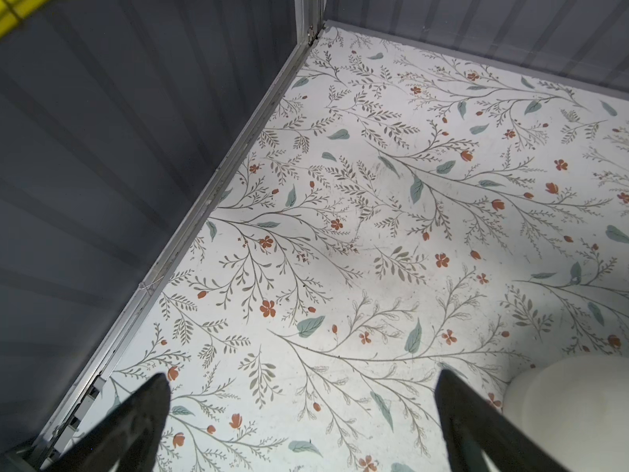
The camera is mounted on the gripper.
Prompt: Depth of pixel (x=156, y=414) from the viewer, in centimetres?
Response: Approximately 8.4 centimeters

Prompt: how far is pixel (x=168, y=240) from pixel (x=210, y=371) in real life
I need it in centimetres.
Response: Approximately 16.3 centimeters

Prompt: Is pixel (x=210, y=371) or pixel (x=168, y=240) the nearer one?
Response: Pixel (x=210, y=371)

